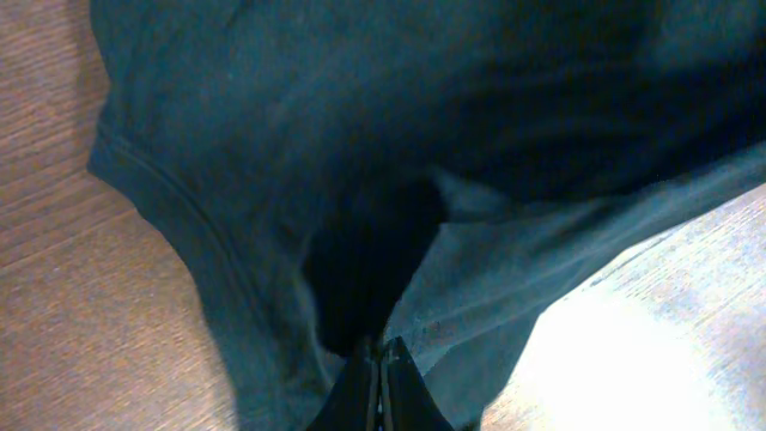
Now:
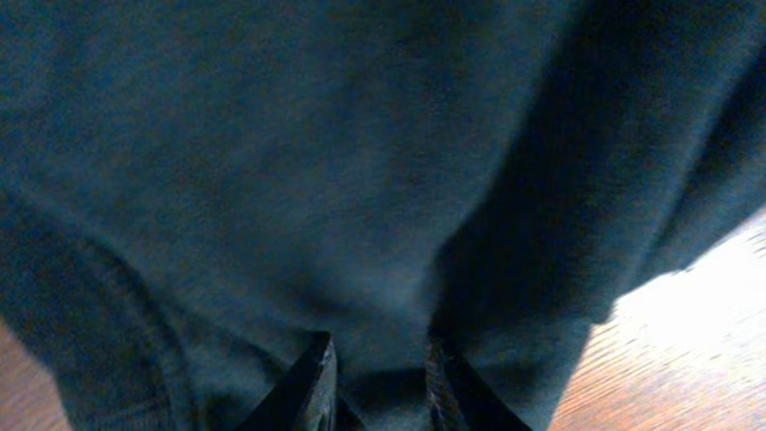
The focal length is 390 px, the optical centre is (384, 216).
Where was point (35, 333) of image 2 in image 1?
[240, 384]
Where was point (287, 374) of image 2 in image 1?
on the gripper
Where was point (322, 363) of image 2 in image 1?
on the gripper
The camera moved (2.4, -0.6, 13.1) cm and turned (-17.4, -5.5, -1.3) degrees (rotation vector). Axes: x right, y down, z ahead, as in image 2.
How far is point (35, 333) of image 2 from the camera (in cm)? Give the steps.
In image 1: (240, 384)
Lens distortion: small
Corrected for the turn = (240, 384) rotated by (17.4, 5.5, 1.3) degrees = (288, 251)
Disparity in x = 288 - 35 = 253 px
Pixels from centre = 288 - 384 = -96 px
Depth = (focal length * move right - pixels from centre * move ahead) / disparity = (390 * 2.4 - (-96) * 13.1) / 253 = (936 - (-1257.6)) / 253 = 2193.6 / 253 = 8.7 cm
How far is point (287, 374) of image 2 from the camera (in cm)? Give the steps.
In image 1: it moves with the camera, so can't triangulate
Estimated depth ≈ 7.2 cm
